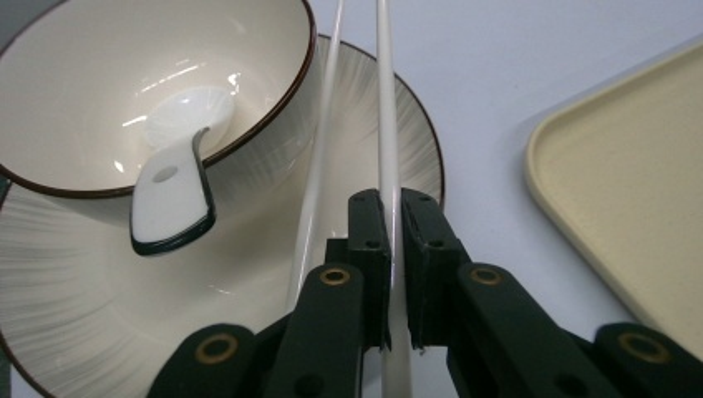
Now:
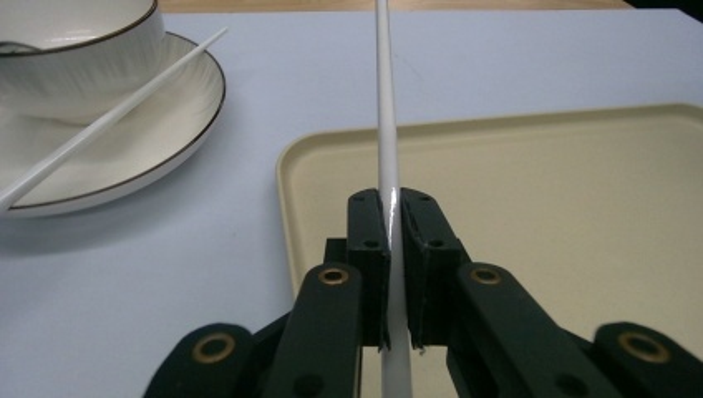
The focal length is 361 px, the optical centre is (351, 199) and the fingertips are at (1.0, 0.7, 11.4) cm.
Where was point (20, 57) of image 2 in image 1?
[223, 158]
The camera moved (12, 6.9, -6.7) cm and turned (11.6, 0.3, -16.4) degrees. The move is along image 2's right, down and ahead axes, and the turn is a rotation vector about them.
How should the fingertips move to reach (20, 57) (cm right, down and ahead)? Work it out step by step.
Same point in image 1: (223, 158)
Lens distortion: small
Without the rotation = (223, 158) rotated by (-11.6, -0.3, 16.4) degrees = (229, 196)
Disparity in x = 229 - 20 = 209 px
Pixels from centre = 229 - 351 = -122 px
Depth = (focal length · move right - pixels from centre · move ahead) / disparity = (361 · 12 - (-122) · (-6.7)) / 209 = (4332 - 817.4) / 209 = 3514.6 / 209 = 16.8 cm
Right of the camera = (x - centre x) · depth / focal length = (20 - 351) · 16.8 / 361 = -15.4 cm
Down from the camera = (y - centre y) · depth / focal length = (57 - 199) · 16.8 / 361 = -6.6 cm
From the fingertips = (right, down, depth) - fingertips = (-15.4, -6.6, 16.8) - (1.0, 0.7, 11.4) = (-16.4, -7.3, 5.4) cm
Would closing now pinch that exact spot? no
